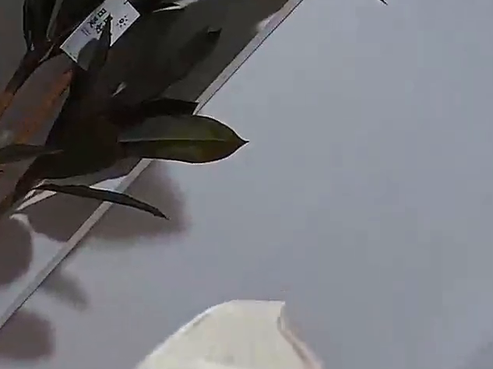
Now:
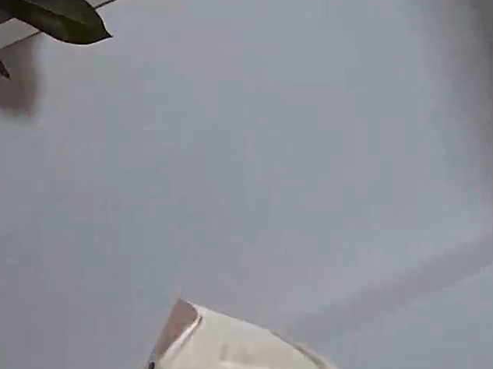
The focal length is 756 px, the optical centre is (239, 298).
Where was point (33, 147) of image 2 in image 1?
[193, 255]
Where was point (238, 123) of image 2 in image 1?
[379, 155]
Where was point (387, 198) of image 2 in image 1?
out of view
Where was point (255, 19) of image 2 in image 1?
[356, 50]
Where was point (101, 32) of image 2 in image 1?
[235, 141]
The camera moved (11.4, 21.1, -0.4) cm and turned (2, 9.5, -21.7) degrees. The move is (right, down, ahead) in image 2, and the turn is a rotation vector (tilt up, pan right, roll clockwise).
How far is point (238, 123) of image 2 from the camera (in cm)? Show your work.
In image 1: (379, 155)
Lens distortion: small
Corrected for the turn = (379, 155) rotated by (-2, -9.5, 21.7) degrees = (291, 221)
Shift in y = 221 − 123 = 98 px
Pixels from centre = 221 − 298 = -77 px
Depth = (focal length × move down − pixels from centre × move ahead) / shift = (756 × 21.1 − (-77) × (-0.4)) / 98 = (15951.6 − 30.8) / 98 = 15920.8 / 98 = 162.5 cm
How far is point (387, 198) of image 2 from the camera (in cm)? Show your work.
In image 1: out of view, so can't triangulate
Depth by eye ≈ 166.5 cm
